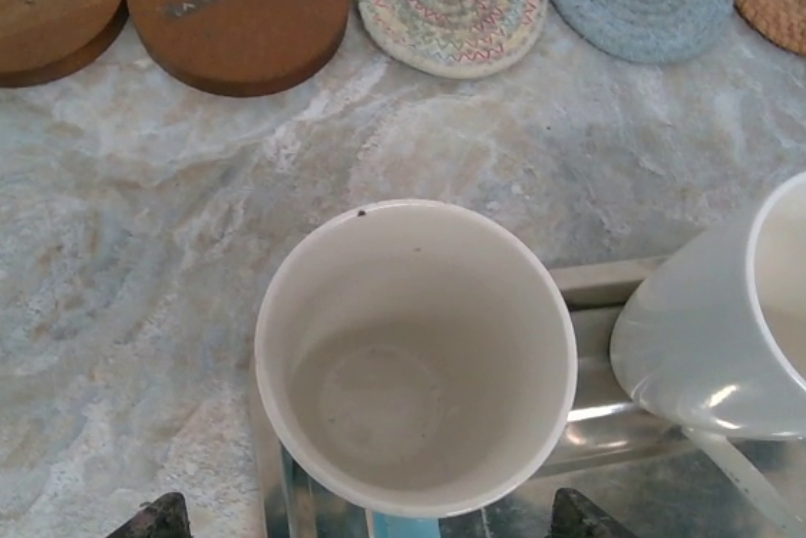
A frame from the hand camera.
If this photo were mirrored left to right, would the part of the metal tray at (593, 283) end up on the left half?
yes

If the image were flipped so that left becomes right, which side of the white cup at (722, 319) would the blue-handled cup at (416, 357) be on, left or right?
right

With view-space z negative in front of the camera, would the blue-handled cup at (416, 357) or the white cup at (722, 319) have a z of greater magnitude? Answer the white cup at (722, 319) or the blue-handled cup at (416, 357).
the blue-handled cup

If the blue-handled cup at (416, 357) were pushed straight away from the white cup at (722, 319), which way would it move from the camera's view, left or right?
left

